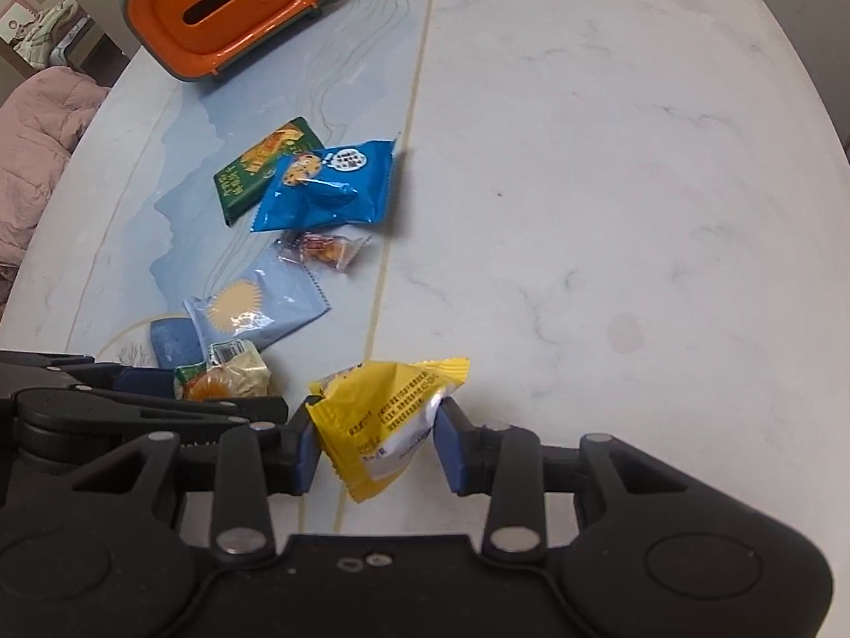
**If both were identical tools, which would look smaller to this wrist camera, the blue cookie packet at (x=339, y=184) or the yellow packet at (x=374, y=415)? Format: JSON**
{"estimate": "the blue cookie packet"}

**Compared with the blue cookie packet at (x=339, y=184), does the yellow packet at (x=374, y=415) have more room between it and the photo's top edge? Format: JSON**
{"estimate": "yes"}

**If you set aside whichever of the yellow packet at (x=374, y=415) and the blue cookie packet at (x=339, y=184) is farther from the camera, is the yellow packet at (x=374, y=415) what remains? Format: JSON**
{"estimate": "yes"}

